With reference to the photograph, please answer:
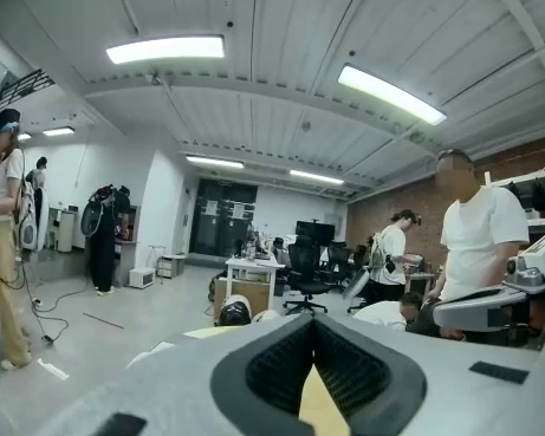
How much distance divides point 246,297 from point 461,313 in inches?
89.31

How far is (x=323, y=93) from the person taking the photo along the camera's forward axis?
1.973 m

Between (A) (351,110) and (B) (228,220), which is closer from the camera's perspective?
(A) (351,110)

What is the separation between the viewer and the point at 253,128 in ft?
10.217

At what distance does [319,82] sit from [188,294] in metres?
3.623

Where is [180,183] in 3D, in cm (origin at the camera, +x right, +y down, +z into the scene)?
(-239.9, -88.4, 452.6)

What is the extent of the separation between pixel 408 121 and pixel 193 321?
392.6cm

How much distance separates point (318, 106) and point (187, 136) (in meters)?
2.962

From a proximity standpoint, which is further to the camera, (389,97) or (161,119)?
(161,119)

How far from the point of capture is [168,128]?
11.010 ft

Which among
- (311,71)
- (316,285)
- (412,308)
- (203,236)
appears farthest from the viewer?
(203,236)

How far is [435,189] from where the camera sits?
2381 mm

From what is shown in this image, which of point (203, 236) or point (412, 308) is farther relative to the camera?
point (203, 236)

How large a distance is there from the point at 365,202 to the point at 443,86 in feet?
12.959

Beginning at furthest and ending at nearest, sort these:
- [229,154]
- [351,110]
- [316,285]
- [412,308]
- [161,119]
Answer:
[229,154], [161,119], [316,285], [351,110], [412,308]

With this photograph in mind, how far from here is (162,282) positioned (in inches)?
123.29

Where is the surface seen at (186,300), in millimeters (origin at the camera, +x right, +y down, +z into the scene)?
(-1364, 1237, 2552)

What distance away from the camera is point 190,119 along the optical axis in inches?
119.90

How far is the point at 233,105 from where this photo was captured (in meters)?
2.550

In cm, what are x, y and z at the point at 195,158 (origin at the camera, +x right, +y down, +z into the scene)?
(-164.9, -124.2, 370.0)

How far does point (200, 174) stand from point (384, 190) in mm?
5118

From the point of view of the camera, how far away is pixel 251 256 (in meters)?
2.227

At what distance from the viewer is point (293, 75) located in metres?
1.792
